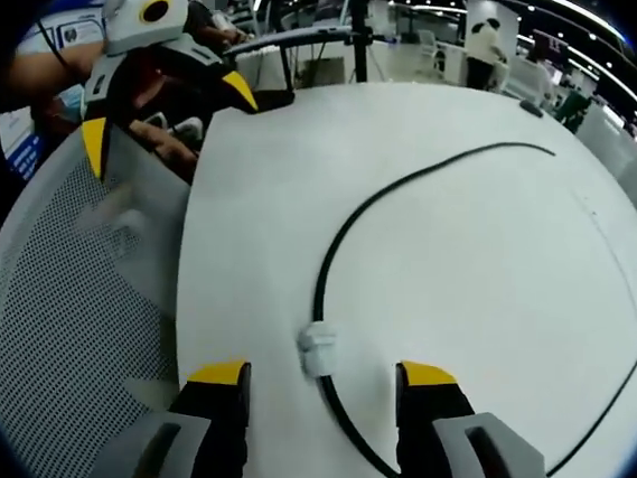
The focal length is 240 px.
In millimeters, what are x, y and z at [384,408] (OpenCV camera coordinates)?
(41, 102, 114)

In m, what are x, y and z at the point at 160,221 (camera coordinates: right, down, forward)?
(-0.173, -0.022, 0.219)

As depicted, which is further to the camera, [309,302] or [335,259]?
[335,259]

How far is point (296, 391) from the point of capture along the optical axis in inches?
4.95

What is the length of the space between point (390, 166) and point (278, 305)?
0.19 m

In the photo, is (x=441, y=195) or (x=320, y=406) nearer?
(x=320, y=406)

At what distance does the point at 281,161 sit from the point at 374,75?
194.0 cm

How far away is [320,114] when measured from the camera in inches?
14.08

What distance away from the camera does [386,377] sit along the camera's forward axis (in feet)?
0.41

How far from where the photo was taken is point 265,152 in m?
0.29

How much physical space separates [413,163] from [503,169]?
0.15 metres

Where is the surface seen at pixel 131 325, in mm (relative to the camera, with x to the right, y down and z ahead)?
(-157, 70, 143)

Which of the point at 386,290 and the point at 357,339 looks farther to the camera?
the point at 386,290

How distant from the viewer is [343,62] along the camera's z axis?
59.43 inches

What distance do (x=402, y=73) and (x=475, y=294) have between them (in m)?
4.51

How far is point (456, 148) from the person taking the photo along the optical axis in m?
0.28

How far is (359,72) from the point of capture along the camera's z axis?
57.4cm

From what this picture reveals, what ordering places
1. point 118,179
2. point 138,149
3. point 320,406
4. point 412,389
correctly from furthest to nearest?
1. point 138,149
2. point 118,179
3. point 320,406
4. point 412,389

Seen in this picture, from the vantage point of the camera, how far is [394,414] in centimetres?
11.0

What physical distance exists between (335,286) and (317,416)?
93 millimetres

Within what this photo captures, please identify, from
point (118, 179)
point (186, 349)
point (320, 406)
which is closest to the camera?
point (320, 406)

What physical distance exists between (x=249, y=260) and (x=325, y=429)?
14.1 cm

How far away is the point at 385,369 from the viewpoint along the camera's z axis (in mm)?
130
